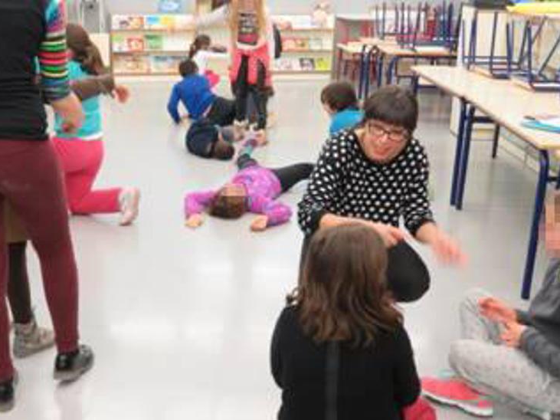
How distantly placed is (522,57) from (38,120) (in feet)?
13.3

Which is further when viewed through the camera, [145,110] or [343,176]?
[145,110]

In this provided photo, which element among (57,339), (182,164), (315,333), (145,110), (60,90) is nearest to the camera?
(315,333)

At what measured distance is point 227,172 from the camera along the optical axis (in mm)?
5174

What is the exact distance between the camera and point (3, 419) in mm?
2223

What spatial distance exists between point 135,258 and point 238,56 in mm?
3021

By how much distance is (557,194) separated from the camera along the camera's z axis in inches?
86.0

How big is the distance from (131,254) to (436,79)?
7.56ft

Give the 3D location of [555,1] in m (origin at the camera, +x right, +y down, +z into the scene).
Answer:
(1.80, -1.36, 5.25)

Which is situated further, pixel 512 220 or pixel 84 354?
pixel 512 220

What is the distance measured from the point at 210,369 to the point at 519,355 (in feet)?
3.18

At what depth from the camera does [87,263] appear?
11.4 feet

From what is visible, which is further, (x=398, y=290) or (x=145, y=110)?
(x=145, y=110)

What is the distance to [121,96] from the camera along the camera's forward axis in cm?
336

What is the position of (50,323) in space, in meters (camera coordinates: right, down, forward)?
(-0.87, 0.43, 2.85)

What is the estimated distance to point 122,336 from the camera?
2.77 meters

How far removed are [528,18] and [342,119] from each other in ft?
7.29

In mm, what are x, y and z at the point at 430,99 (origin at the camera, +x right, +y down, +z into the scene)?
(1643, -1220, 8695)

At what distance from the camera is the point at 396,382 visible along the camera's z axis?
1528 mm

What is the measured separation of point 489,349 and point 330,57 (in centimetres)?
834

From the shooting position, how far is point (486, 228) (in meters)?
4.16

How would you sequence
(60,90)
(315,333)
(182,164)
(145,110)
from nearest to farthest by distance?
1. (315,333)
2. (60,90)
3. (182,164)
4. (145,110)

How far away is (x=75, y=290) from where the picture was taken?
7.43 ft
